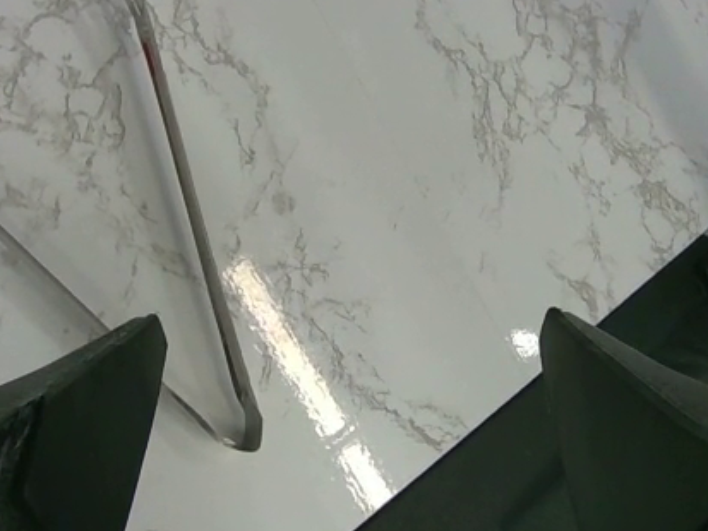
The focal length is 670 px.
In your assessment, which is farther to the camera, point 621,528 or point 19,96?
point 19,96

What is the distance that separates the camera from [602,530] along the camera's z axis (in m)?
0.11

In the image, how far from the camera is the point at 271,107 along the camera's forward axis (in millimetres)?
364

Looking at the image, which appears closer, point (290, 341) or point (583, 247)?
point (290, 341)

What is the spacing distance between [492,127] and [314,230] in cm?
14.0

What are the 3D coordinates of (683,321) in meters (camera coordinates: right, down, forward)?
(0.230, 0.039, 0.467)

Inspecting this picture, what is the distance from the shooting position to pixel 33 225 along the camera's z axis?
0.31 m

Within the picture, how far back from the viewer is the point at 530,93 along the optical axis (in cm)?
43.6

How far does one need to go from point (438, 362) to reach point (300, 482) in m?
0.10

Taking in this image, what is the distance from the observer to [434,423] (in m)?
0.38

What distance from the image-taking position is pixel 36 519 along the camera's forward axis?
3.64 inches

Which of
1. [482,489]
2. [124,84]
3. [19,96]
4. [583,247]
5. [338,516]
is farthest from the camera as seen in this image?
[583,247]

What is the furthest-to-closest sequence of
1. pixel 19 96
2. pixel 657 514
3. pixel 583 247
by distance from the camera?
pixel 583 247
pixel 19 96
pixel 657 514

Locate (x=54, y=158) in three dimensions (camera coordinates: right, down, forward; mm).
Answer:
(-143, -51, 317)

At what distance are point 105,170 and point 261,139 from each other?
3.22 inches

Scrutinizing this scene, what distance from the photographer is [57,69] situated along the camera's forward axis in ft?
1.05

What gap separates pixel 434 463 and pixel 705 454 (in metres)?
0.32

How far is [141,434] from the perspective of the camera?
0.14 meters

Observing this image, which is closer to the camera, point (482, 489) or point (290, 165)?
point (290, 165)

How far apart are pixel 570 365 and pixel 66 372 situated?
0.09 metres

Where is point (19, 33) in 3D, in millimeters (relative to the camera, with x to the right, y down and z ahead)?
(-160, -111, 316)

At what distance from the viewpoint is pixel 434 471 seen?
14.93 inches

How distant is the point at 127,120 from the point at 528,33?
0.27 m
